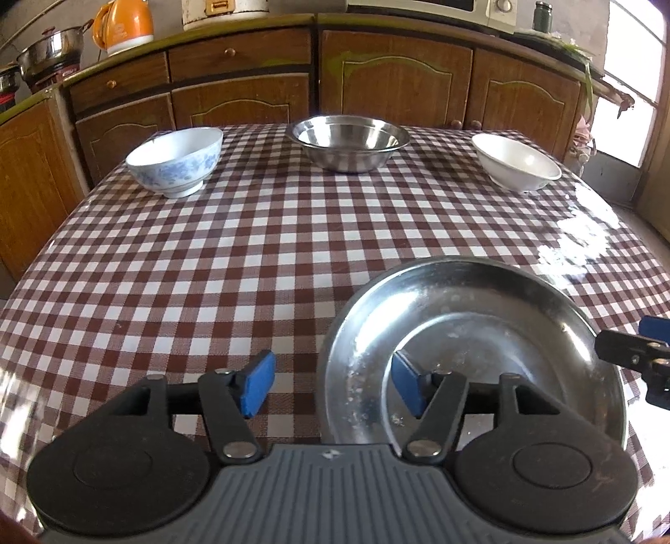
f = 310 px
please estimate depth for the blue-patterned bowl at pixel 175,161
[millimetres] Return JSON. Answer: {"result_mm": 284}
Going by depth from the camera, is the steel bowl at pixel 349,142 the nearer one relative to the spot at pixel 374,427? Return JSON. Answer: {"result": false}
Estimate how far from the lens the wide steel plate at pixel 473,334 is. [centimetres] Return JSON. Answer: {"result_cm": 19.7}
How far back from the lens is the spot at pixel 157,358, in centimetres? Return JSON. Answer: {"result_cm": 19.6}
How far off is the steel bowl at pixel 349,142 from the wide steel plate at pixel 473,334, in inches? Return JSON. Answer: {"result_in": 14.2}
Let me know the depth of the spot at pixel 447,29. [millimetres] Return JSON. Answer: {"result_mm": 508}
